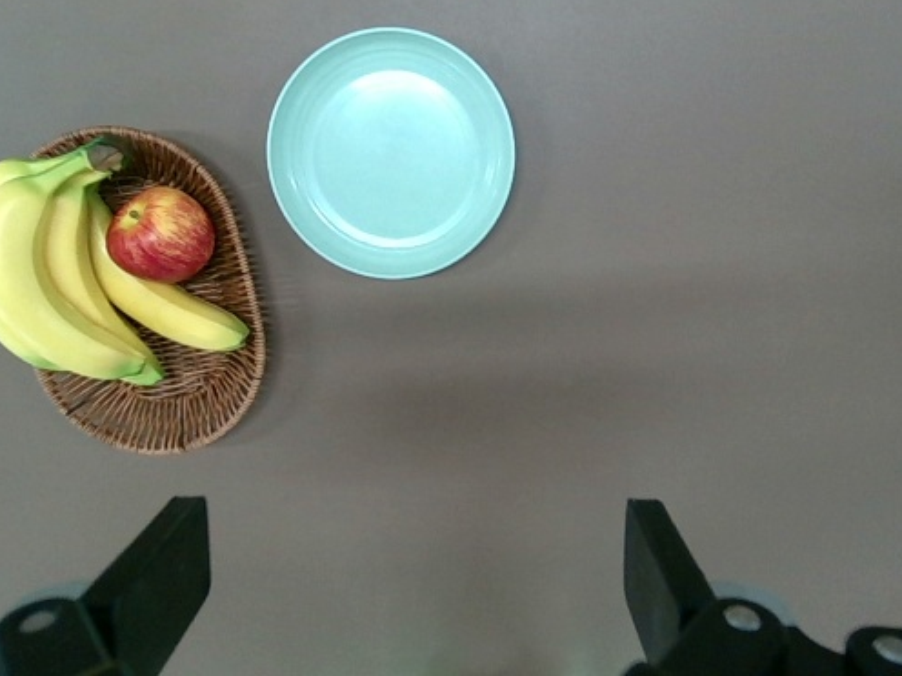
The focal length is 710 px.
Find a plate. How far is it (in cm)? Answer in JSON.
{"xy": [391, 139], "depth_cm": 57.6}
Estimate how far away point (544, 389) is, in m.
0.609
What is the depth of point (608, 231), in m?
0.584
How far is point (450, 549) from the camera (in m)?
0.638
